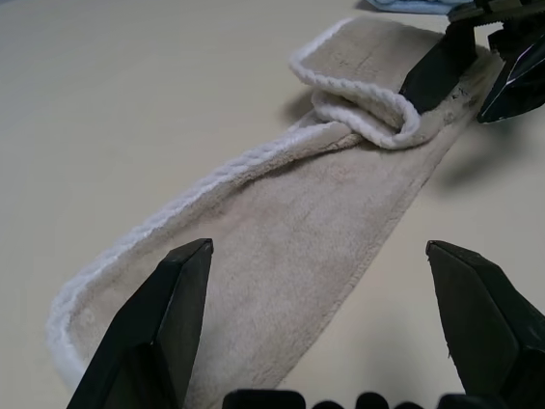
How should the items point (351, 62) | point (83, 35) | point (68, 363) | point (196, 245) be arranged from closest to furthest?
point (196, 245) < point (68, 363) < point (351, 62) < point (83, 35)

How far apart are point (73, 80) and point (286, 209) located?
1.188 ft

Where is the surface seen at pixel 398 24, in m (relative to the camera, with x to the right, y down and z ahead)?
(0.099, -0.141, 0.298)

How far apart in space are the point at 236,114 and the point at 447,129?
0.174m

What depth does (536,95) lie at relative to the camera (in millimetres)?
195

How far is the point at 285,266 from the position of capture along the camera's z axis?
0.207 m

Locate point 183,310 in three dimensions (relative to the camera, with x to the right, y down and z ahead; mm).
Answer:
(-22, 26, 93)

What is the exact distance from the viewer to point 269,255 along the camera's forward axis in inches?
8.48

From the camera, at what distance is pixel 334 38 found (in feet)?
0.965

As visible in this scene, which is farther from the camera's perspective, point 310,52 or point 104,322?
point 310,52

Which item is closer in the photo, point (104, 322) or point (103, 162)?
point (104, 322)

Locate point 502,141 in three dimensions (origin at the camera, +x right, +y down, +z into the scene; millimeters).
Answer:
(159, -44, 260)

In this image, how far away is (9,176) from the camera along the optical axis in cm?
32.3

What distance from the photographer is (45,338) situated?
19.9cm

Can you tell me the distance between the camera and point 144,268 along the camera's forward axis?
0.217 meters

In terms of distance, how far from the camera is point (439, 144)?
0.865ft

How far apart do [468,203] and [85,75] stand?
1.463 ft

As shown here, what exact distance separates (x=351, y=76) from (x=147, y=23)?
44.0 centimetres

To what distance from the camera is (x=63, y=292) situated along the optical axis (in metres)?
0.211

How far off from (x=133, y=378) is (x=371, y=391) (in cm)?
11.6

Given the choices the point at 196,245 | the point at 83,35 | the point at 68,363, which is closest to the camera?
the point at 196,245

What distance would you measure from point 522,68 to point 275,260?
0.527ft

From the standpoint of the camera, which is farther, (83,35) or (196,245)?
(83,35)
